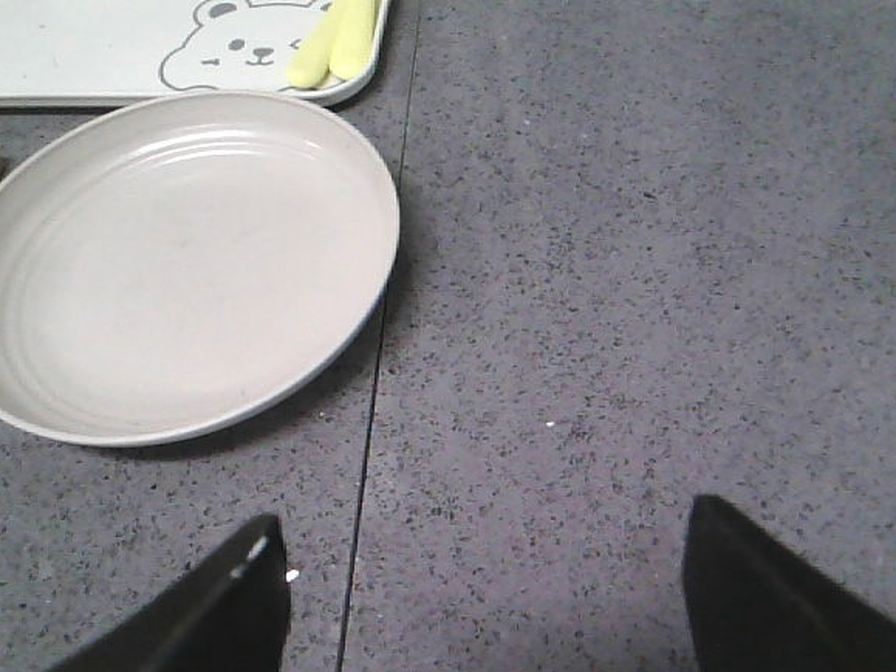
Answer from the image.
**Question:** How far must the end effector move forward until its tips are level with the plate at (194, 251)?
**Answer:** About 26.0 cm

**Question:** In which direction and by how much should the end effector translate sideways to align with the plate at (194, 251)?
**Answer:** Left by 13.7 cm

